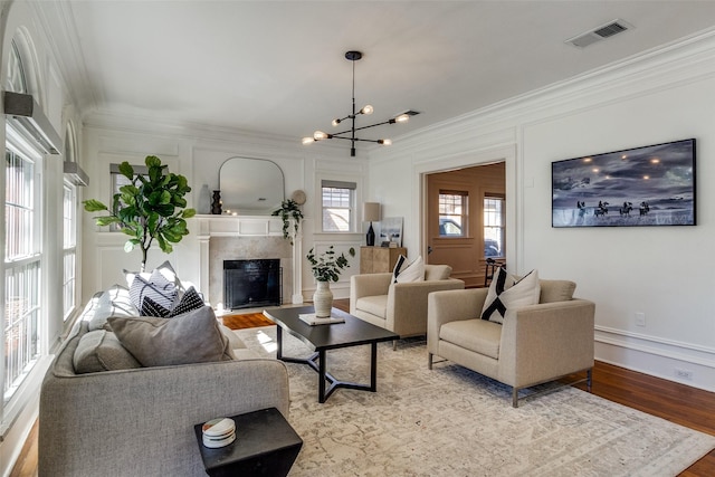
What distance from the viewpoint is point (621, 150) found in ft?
12.0

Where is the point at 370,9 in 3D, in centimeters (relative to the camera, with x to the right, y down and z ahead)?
(9, -156, 272)

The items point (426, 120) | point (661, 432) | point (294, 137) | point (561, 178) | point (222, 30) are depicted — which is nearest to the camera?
point (661, 432)

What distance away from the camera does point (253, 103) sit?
4.77m

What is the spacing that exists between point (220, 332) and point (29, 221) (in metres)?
2.05

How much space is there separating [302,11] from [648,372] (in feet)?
13.3

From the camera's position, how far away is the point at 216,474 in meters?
1.22

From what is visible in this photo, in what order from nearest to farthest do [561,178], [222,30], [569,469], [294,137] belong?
[569,469]
[222,30]
[561,178]
[294,137]

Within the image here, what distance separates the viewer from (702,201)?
315 cm

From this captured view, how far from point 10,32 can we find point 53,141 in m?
0.74

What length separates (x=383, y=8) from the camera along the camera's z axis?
2715 millimetres

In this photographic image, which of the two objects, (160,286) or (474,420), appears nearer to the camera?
(474,420)

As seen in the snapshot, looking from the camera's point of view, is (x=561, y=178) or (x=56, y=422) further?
(x=561, y=178)

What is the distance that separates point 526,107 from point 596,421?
10.9 feet

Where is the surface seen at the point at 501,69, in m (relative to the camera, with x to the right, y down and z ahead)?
(1.34, -1.58, 3.74)

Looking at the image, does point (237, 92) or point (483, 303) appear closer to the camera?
point (483, 303)

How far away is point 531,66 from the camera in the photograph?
3.67 m

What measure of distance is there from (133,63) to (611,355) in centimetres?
519

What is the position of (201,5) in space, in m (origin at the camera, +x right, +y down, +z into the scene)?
(-1.05, -1.57, 2.69)

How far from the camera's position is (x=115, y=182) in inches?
213

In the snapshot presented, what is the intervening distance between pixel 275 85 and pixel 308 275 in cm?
346

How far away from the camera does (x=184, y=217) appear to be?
4.82 m

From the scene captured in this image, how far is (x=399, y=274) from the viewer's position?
14.8 ft
